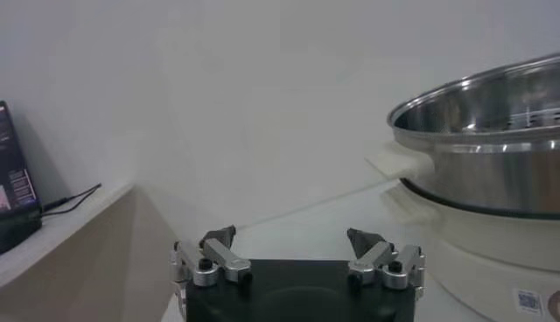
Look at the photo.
Operator: In the actual world, the surface at (527, 208) is how far from the surface at (23, 269), in inches?
Robot: 23.2
Operator: Report the point-to-point distance between the surface at (344, 66) and the surface at (172, 167). (Unit: inches)
Robot: 17.1
Operator: In terms of distance to the camera, which is greater: the surface at (23, 269) or the surface at (344, 66)?
Robot: surface at (344, 66)
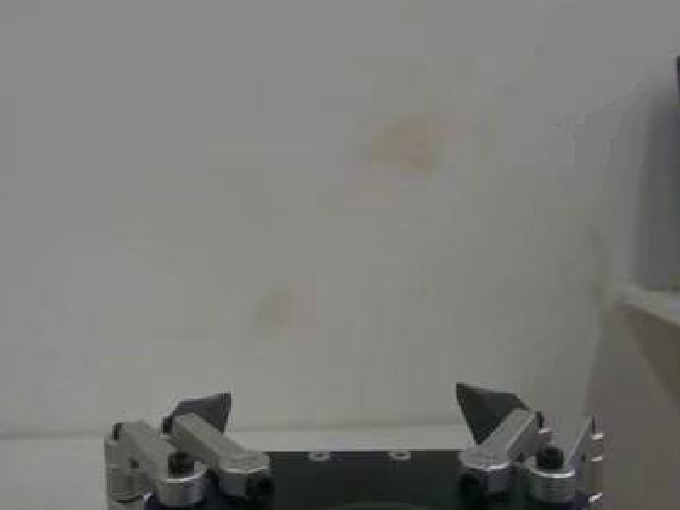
Operator: In the actual world, the surface at (502, 5) is how far from the surface at (483, 4), in inches?
Robot: 0.8
Operator: Report the point-to-point distance between the surface at (388, 405) and the surface at (104, 245). (Unit: inches)
Robot: 14.5
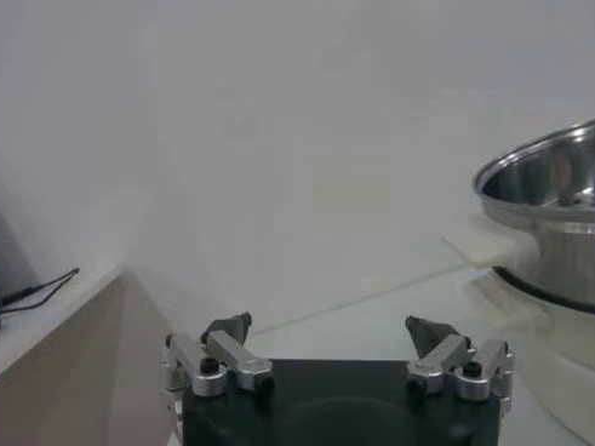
Operator: In the actual world, the surface at (425, 236) is how far from the surface at (107, 192), in inches?
Robot: 20.6
Operator: Report the point-to-point distance between the surface at (230, 286) and the surface at (378, 18). (Unit: inches)
Robot: 18.8
